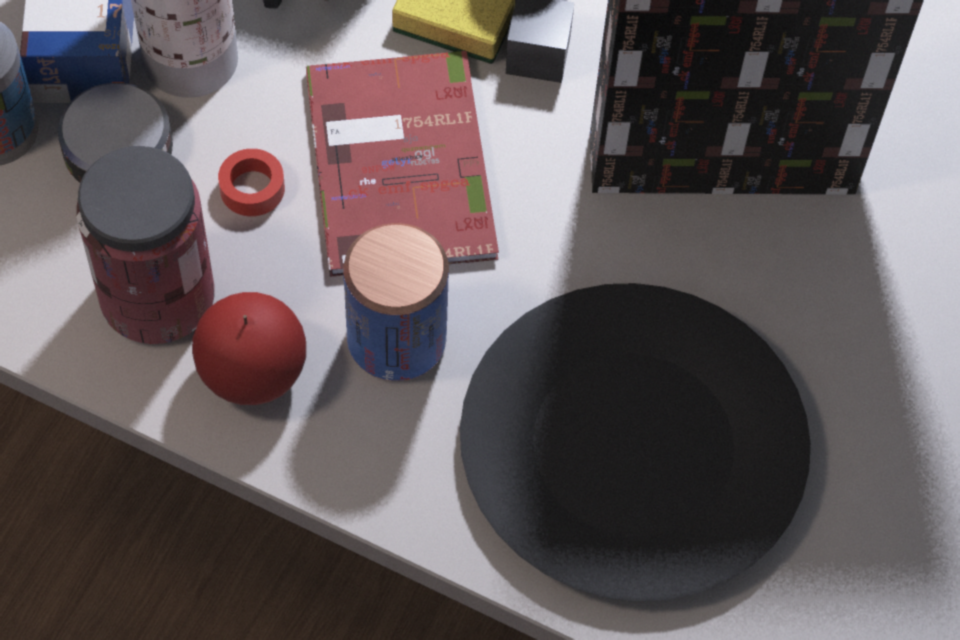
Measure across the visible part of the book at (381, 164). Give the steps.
Actual size ≈ 12.8 cm
Endpoints: (318, 172), (482, 153)
Size in the image = √((482 - 318)² + (172 - 153)²) = 165 px
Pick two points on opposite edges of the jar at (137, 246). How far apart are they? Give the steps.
Actual size ≈ 8.3 cm
Endpoints: (87, 256), (205, 233)
Size in the image = √((205 - 87)² + (256 - 233)²) = 120 px
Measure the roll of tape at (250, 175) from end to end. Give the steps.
Actual size ≈ 5.3 cm
Endpoints: (247, 149), (256, 215)
Size in the image = √((256 - 247)² + (215 - 149)²) = 67 px
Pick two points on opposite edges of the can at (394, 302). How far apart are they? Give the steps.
Actual size ≈ 7.2 cm
Endpoints: (345, 302), (447, 302)
Size in the image = 447 - 345 = 102 px
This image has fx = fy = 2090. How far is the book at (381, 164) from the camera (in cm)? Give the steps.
Depth = focal length × actual size / size in the image = 2090 × 12.8 / 165 = 162.1 cm
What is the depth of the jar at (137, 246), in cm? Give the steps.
Depth = focal length × actual size / size in the image = 2090 × 8.3 / 120 = 144.6 cm
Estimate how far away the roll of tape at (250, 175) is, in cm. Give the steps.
Depth = focal length × actual size / size in the image = 2090 × 5.3 / 67 = 165.3 cm
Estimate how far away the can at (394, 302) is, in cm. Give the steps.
Depth = focal length × actual size / size in the image = 2090 × 7.2 / 102 = 147.5 cm
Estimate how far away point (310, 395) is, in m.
1.535
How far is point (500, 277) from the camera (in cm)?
158.7
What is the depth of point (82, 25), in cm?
161.0
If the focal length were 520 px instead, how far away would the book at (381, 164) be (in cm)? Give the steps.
Depth = focal length × actual size / size in the image = 520 × 12.8 / 165 = 40.3 cm
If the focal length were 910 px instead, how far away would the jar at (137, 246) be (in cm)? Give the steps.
Depth = focal length × actual size / size in the image = 910 × 8.3 / 120 = 62.9 cm
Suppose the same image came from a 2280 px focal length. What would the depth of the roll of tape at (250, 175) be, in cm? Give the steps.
Depth = focal length × actual size / size in the image = 2280 × 5.3 / 67 = 180.4 cm
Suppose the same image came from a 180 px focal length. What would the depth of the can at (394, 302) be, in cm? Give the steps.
Depth = focal length × actual size / size in the image = 180 × 7.2 / 102 = 12.7 cm
